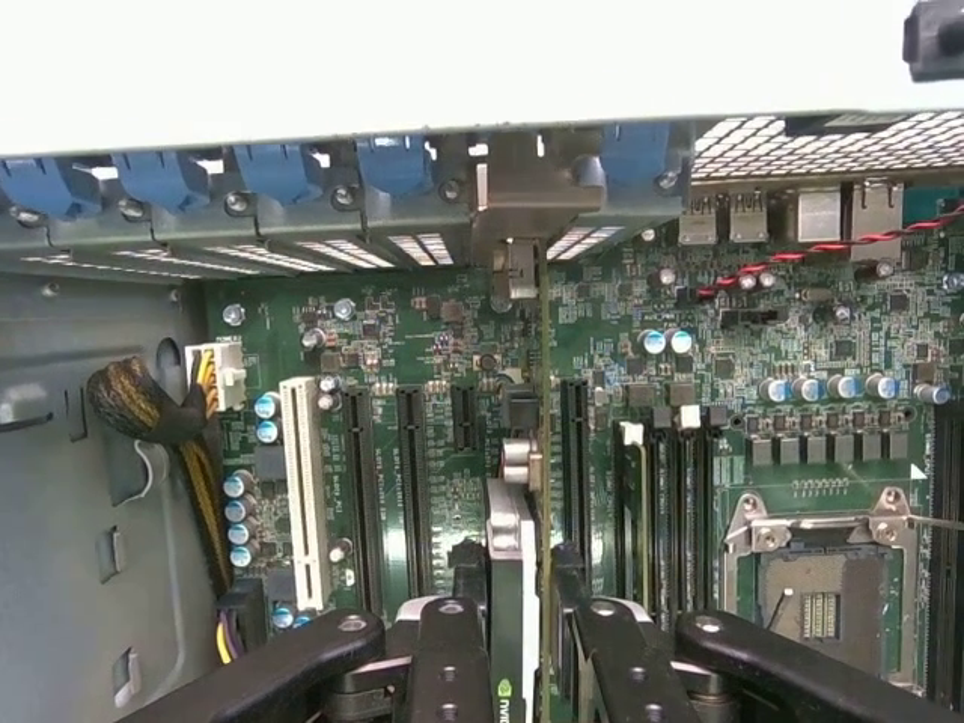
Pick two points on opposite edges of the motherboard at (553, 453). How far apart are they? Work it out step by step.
Real span ≈ 27.4 cm
Endpoints: (225, 448), (931, 459)
Span in pixels = √((931 - 225)² + (459 - 448)²) = 706 px
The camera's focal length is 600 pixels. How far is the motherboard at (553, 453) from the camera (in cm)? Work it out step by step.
Depth = focal length · real span / span in pixels = 600 · 27.4 / 706 = 23.3 cm
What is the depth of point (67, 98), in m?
0.071
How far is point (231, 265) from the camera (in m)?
0.172
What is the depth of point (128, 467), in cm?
18.1
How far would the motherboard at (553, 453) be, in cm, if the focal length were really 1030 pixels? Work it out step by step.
Depth = focal length · real span / span in pixels = 1030 · 27.4 / 706 = 40.0 cm
